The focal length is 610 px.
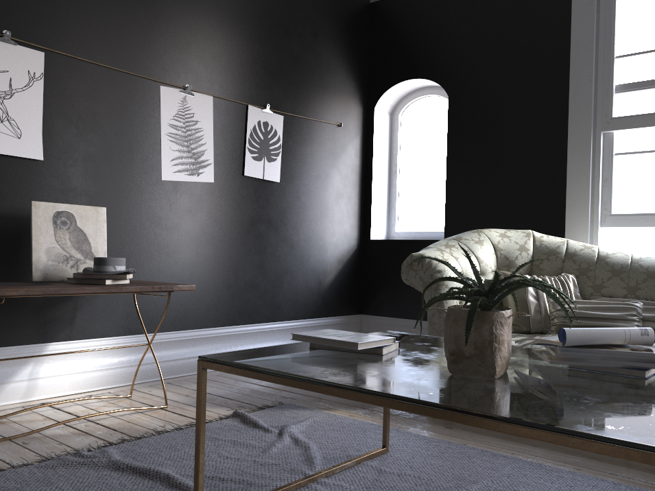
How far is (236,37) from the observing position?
15.8 feet

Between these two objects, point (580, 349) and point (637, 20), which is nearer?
point (580, 349)

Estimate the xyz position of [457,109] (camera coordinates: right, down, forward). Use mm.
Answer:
(1169, -1227, 5490)

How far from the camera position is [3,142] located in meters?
3.48

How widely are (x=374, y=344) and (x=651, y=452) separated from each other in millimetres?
1051

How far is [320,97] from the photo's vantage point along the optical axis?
18.4 ft

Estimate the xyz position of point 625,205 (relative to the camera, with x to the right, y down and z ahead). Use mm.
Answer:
(2225, -300, 4520)

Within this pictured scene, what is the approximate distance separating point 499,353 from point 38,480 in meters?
1.82

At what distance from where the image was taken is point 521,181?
507 cm

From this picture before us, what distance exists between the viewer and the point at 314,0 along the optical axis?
217 inches

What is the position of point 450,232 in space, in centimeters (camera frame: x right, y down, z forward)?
(111, -11, 549)

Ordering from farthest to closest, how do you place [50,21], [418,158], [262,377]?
[418,158] → [50,21] → [262,377]

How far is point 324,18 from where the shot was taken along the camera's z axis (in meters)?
5.63

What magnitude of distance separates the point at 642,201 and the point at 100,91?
387 cm

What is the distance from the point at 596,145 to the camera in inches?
181

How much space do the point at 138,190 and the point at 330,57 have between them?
2451 millimetres

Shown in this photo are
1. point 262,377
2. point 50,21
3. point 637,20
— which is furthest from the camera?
point 637,20

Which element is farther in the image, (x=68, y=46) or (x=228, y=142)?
(x=228, y=142)

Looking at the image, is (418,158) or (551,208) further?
(418,158)

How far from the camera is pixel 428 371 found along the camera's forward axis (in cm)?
180

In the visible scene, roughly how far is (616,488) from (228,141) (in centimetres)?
353

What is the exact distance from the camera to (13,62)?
11.6ft

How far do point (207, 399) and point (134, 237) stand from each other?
1.22m
